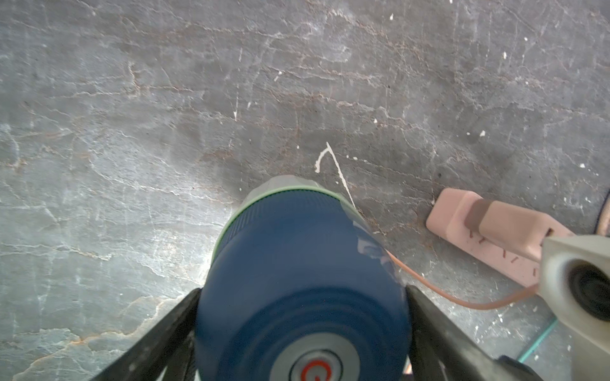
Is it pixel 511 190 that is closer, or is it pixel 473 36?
pixel 473 36

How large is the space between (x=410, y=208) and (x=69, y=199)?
27.1cm

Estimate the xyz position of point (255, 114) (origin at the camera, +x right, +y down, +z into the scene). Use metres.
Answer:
(-0.038, -0.050, 0.166)

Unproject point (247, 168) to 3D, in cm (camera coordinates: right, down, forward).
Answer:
(-4.5, -1.1, 16.9)

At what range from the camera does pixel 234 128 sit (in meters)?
0.16

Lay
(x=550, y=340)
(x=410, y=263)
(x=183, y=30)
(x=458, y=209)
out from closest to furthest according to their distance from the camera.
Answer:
(x=183, y=30), (x=458, y=209), (x=410, y=263), (x=550, y=340)

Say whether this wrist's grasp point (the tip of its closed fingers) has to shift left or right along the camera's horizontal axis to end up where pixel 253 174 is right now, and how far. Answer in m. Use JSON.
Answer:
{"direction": "left", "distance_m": 0.041}

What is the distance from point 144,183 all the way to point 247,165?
0.08 m

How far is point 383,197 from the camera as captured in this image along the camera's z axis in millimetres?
193

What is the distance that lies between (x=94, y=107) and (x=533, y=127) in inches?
15.05

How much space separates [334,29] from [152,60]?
136 mm

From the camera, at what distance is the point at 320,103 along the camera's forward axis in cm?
17.4

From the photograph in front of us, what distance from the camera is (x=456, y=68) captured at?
7.53 inches

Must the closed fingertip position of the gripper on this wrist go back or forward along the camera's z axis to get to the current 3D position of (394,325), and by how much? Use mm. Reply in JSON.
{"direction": "back", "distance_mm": 27}

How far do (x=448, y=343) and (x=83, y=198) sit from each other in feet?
0.73

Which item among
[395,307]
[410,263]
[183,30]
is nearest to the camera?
[395,307]

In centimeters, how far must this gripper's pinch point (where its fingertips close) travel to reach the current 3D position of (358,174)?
11.8

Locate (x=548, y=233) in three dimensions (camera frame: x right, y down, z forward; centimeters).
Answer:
(15.8, 3.1, 13.7)

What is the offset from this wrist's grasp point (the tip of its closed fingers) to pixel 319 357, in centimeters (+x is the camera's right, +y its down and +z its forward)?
(0.5, -0.2, -3.2)

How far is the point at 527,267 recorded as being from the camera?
197mm

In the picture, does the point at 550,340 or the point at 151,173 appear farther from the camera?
the point at 550,340

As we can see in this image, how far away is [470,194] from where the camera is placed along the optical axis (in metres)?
0.18

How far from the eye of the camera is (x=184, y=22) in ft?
0.49

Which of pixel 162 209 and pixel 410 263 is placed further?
pixel 410 263

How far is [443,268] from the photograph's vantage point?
21.4cm

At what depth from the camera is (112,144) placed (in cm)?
15.1

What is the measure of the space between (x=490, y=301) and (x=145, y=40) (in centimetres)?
38.7
